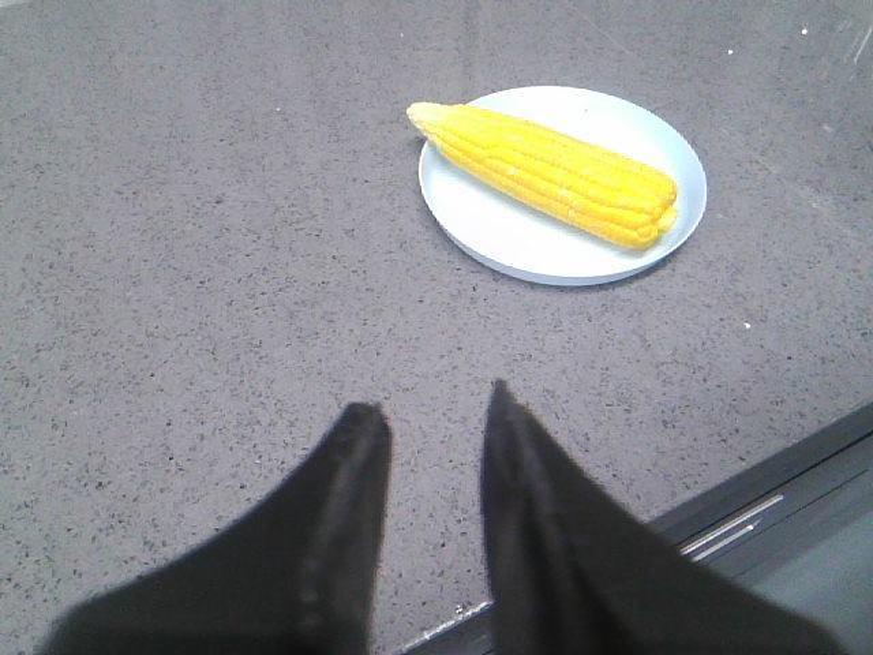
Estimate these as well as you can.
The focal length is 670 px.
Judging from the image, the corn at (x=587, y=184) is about 18.1 centimeters long.
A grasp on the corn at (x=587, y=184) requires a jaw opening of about 4.6 centimeters.
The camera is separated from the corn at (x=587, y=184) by 38.9 centimeters.
